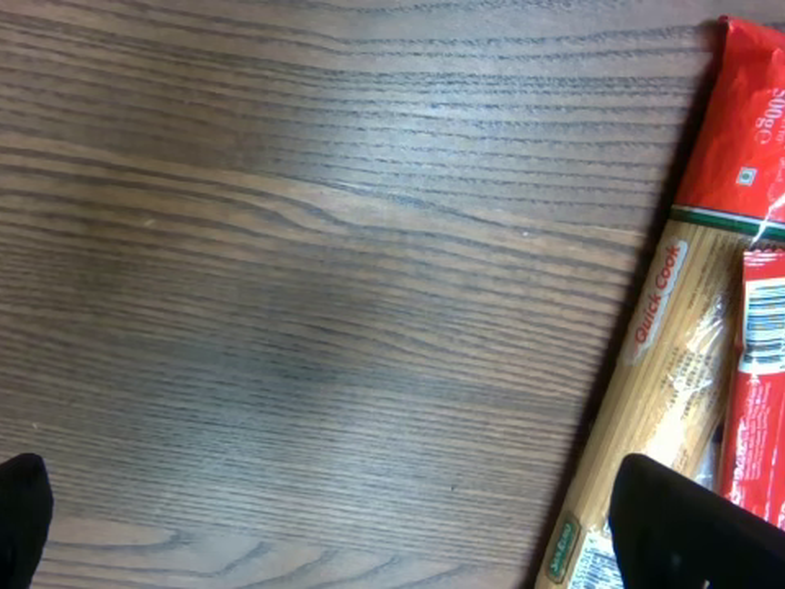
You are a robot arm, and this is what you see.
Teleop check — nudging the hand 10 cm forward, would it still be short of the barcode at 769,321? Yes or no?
No.
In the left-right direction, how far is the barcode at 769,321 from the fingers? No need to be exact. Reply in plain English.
15 cm to the right to line up with the barcode at 769,321.
